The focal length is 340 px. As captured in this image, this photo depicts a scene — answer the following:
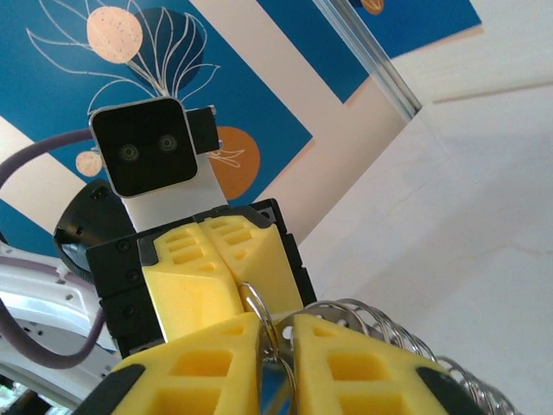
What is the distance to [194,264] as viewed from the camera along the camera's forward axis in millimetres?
111

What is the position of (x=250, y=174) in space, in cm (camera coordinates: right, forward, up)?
(-5.6, 77.4, 7.6)

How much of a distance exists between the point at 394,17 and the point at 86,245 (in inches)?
27.90

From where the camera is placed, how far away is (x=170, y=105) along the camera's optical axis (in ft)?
0.53

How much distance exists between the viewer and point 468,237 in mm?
440

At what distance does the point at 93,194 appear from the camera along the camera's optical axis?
0.23m

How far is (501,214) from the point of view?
0.43 metres

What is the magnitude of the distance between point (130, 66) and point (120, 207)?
1.794 ft

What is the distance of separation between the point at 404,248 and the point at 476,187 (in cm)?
13.6

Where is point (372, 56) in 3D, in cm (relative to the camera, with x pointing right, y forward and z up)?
(22.9, 78.9, 35.2)

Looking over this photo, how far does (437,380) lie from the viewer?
2.36 inches

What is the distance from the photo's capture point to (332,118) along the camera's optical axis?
809mm

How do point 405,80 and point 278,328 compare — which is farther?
point 405,80

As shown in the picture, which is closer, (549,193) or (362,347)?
(362,347)

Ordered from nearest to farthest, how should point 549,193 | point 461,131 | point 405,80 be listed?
point 549,193 < point 461,131 < point 405,80

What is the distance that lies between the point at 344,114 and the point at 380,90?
114 millimetres

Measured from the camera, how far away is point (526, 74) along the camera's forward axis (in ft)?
1.85

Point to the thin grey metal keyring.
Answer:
(257, 304)
